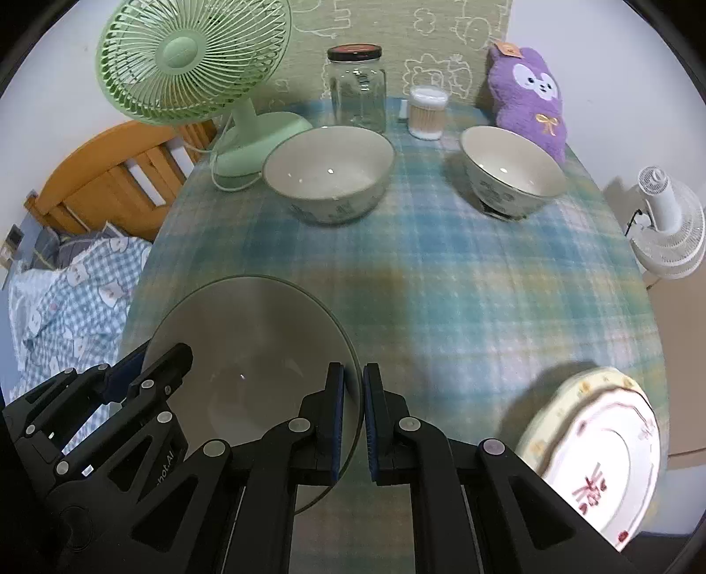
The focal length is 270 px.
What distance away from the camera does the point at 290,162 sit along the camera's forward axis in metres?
0.248

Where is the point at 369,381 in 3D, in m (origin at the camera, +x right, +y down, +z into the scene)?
(0.007, 0.030, 0.100)

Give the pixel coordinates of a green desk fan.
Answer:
(194,66)

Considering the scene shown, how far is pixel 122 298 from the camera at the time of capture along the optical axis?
522 mm

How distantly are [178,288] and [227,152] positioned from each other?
0.221 meters

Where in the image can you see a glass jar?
[358,88]

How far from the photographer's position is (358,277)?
0.247 metres

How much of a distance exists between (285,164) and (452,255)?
0.190m

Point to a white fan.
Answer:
[666,225]

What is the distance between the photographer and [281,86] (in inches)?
14.46

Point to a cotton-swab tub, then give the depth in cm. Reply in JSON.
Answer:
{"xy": [427, 113], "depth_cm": 30.0}

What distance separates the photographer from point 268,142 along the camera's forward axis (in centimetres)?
33.1

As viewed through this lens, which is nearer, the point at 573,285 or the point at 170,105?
the point at 170,105

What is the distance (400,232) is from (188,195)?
1.014 feet

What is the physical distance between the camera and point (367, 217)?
278 millimetres

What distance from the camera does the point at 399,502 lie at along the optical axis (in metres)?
0.164

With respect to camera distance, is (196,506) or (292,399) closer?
(196,506)

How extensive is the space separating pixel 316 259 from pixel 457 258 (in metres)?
0.138

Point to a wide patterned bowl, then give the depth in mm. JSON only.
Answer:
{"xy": [329, 175], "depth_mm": 268}

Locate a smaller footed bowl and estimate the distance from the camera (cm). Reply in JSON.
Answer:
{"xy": [512, 172], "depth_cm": 25.5}

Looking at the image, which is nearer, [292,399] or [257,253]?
[292,399]

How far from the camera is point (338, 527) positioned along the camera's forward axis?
15.7 centimetres

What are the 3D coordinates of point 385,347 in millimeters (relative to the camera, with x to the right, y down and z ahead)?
(28, 37, 218)
